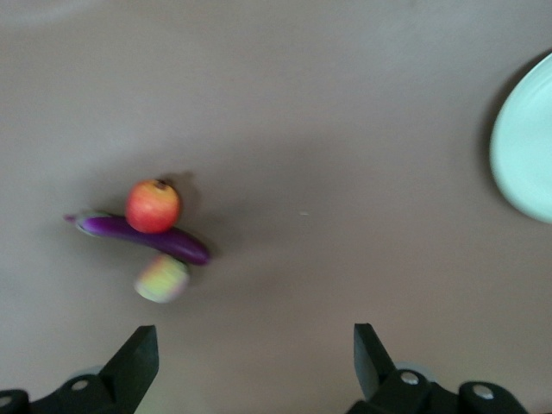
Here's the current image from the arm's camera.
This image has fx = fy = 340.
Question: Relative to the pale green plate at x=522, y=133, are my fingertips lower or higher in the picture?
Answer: lower

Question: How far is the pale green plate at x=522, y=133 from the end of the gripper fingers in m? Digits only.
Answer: 0.432

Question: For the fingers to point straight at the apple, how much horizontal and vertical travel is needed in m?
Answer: left: 0.166, then up: 0.032

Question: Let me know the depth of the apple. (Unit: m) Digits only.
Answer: 0.477

